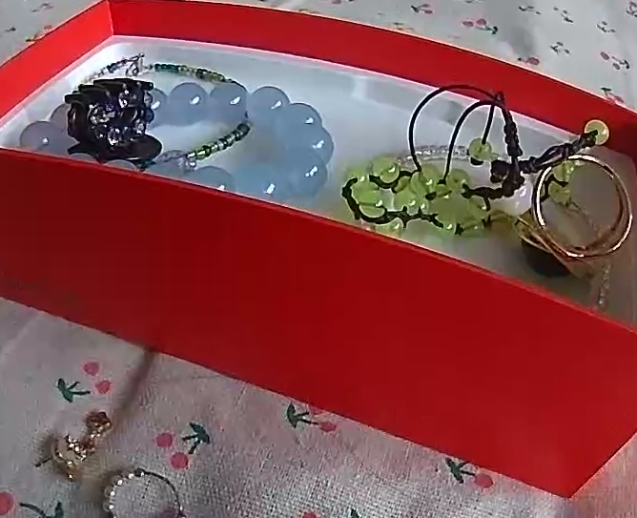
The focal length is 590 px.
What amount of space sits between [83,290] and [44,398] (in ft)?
0.095

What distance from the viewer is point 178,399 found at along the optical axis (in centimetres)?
13.4

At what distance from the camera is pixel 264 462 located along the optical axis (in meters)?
0.123

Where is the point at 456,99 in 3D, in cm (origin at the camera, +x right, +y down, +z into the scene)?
(4.0, -4.7, 16.4)

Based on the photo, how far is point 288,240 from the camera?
0.103 metres

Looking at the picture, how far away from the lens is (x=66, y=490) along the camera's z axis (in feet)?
0.380

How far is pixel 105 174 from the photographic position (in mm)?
107

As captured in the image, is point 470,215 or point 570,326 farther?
point 470,215

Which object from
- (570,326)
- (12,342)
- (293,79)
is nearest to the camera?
(570,326)

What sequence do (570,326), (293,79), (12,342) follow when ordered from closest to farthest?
(570,326) < (12,342) < (293,79)

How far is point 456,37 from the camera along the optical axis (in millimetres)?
272

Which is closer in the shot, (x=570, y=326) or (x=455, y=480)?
(x=570, y=326)

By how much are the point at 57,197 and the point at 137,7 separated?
9.6 cm

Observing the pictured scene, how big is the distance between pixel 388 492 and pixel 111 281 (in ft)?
0.260

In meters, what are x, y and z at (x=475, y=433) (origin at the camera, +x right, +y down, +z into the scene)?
(0.034, 0.036, 0.119)

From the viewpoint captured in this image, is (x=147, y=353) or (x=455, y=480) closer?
(x=455, y=480)

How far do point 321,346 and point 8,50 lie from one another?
0.836ft

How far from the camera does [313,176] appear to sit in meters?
0.133

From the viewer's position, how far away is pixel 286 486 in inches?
4.68

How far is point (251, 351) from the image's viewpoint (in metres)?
0.130

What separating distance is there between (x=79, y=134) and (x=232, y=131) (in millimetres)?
40

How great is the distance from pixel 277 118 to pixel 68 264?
2.55 inches

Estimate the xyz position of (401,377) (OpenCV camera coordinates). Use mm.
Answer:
(17, 24, 117)
